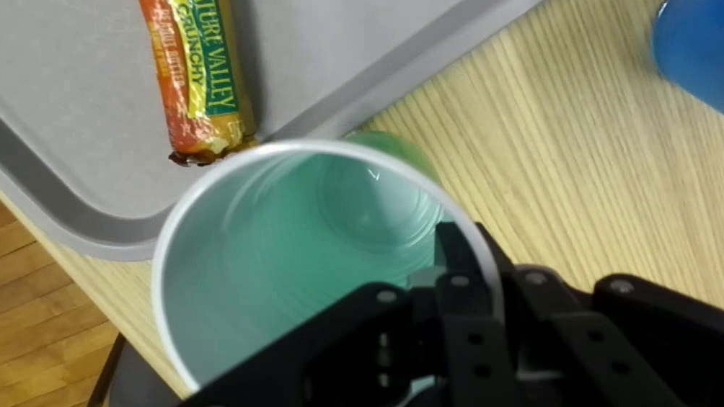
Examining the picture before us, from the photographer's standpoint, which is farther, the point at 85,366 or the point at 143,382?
the point at 85,366

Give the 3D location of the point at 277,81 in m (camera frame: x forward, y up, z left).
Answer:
(0.274, 0.064, 0.044)

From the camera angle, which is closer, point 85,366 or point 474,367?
point 474,367

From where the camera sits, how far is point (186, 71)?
0.246 meters

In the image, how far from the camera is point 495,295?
0.429ft

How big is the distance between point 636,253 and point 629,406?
10.45 inches

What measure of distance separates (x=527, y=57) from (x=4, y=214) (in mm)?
1203

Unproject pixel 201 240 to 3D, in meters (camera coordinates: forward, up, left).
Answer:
(0.171, -0.012, 0.052)

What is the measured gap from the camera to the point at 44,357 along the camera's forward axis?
1.275 m

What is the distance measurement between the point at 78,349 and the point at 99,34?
121.2 cm

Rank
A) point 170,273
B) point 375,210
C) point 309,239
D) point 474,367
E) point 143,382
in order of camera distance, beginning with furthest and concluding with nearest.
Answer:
point 143,382, point 375,210, point 309,239, point 170,273, point 474,367

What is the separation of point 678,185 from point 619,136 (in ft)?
0.157

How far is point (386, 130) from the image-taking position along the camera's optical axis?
286 millimetres

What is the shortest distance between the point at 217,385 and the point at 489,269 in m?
0.073

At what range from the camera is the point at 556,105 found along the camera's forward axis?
27.8 centimetres

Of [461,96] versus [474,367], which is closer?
[474,367]

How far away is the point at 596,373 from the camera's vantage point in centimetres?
8.5

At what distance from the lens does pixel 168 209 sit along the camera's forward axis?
303 mm

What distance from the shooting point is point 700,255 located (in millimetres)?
311

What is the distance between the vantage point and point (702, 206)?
299 millimetres

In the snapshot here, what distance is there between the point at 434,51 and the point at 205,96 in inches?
4.40

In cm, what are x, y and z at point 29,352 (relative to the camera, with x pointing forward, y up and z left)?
(127.0, -35.6, 79.4)

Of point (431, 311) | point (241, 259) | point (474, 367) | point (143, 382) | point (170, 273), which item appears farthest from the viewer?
point (143, 382)
